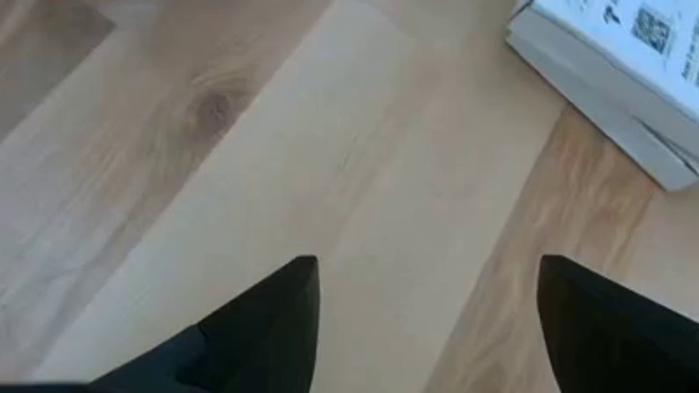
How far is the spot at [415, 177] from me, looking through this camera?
17.7 centimeters
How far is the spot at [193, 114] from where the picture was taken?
16.4 centimeters
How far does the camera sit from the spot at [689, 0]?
18.7 centimeters
